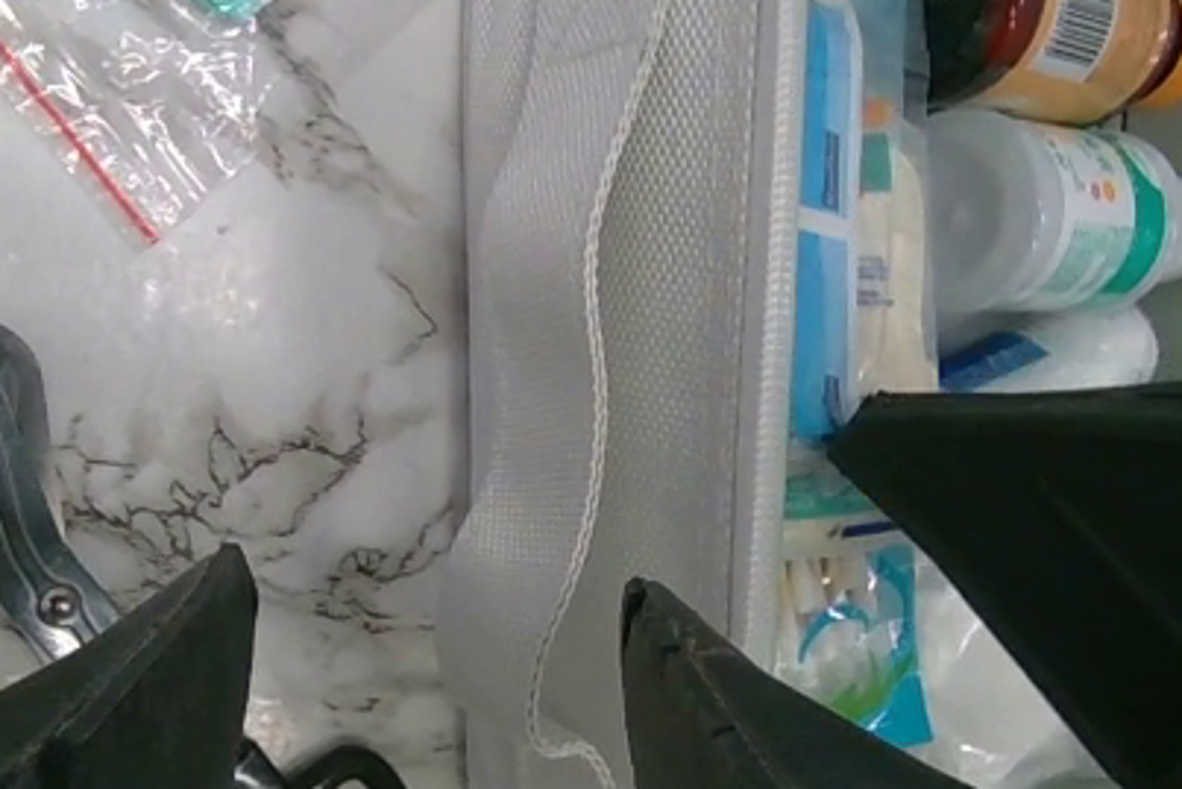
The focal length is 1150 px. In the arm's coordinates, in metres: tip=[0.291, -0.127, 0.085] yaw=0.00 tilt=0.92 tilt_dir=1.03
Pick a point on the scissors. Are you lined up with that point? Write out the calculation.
Scissors: at (54, 596)
Where the gripper would land if it went straight down: (223, 528)
Gap right in the image ≈ -0.031 m
Gap up in the image ≈ -0.008 m
Image right, in the arm's axes = (cos(yaw), sin(yaw)) = (cos(0.00), sin(0.00)) = (1.000, 0.000)
Image up, in the arm's axes = (-sin(yaw), cos(yaw)) = (0.000, 1.000)
Move = gap right × image right + gap up × image up = -0.031 × (1.000, 0.000) + (-0.008) × (0.000, 1.000) = (-0.031, -0.008) m
Goal = tip + move = (0.291, -0.127) + (-0.031, -0.008) = (0.260, -0.135) m
Distance to move = √((-0.031)² + (-0.008)²) = 0.032 m
Lined up (within 0.02 m)? 0.032 ≥ 0.02, so no
